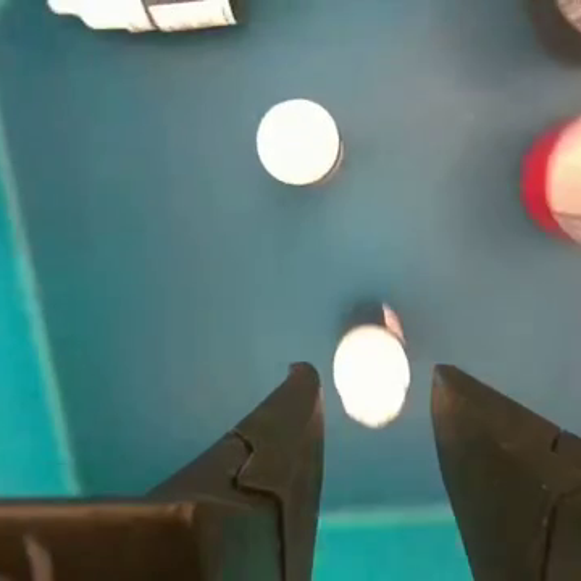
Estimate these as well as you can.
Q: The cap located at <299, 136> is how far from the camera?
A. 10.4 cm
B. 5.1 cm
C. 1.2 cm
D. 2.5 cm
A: A.
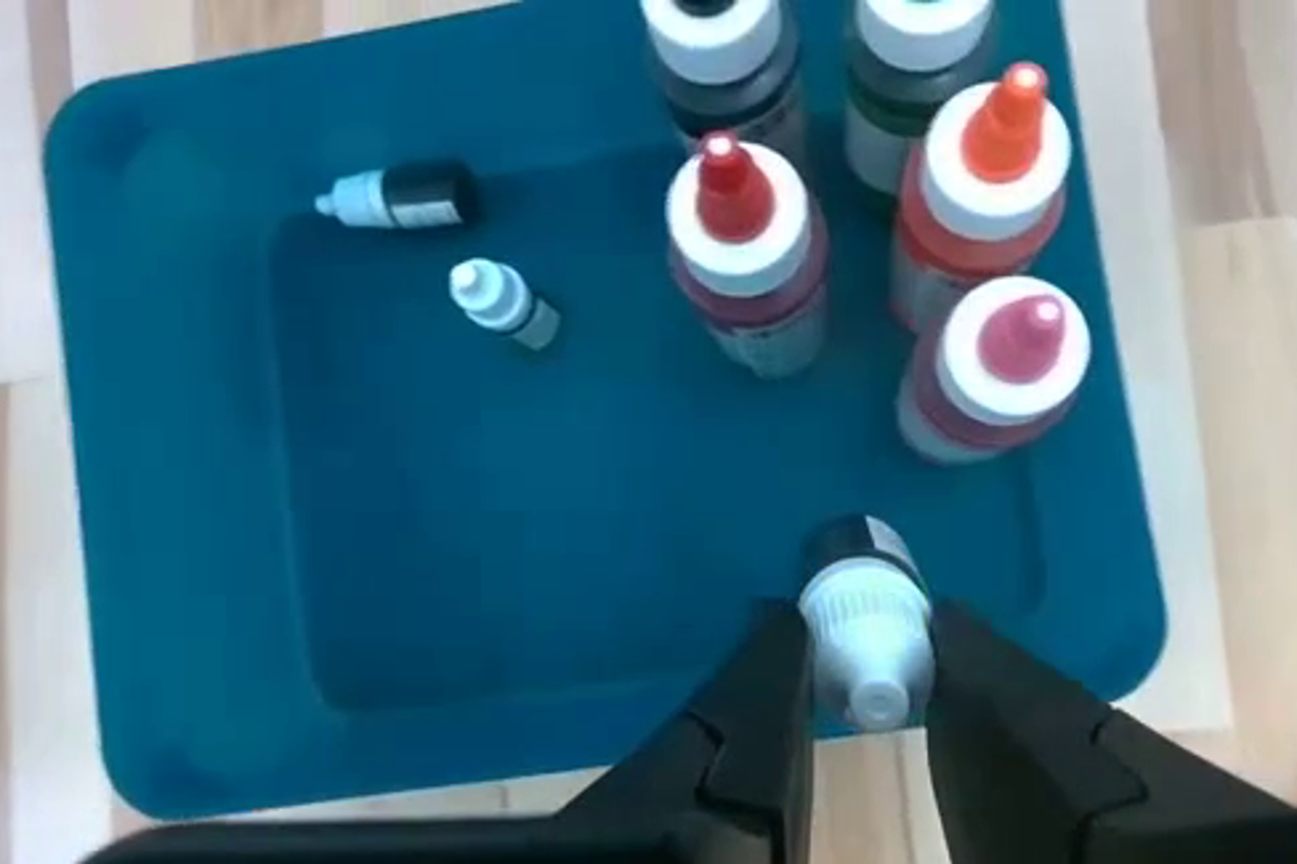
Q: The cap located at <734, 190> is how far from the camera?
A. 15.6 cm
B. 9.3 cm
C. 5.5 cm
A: A.
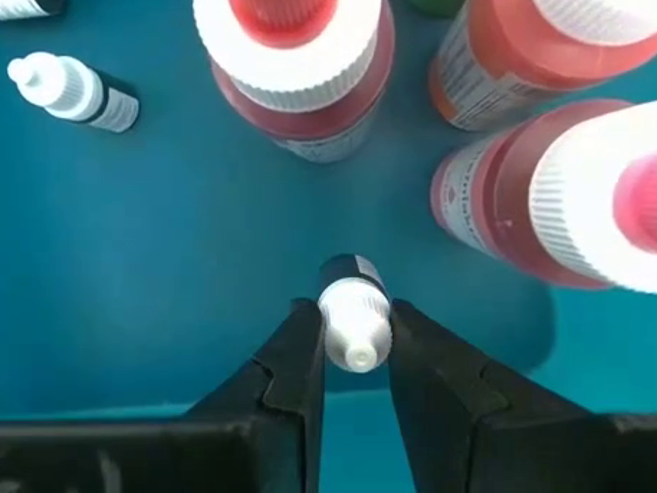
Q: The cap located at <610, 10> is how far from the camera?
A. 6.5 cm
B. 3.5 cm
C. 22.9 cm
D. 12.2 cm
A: A.
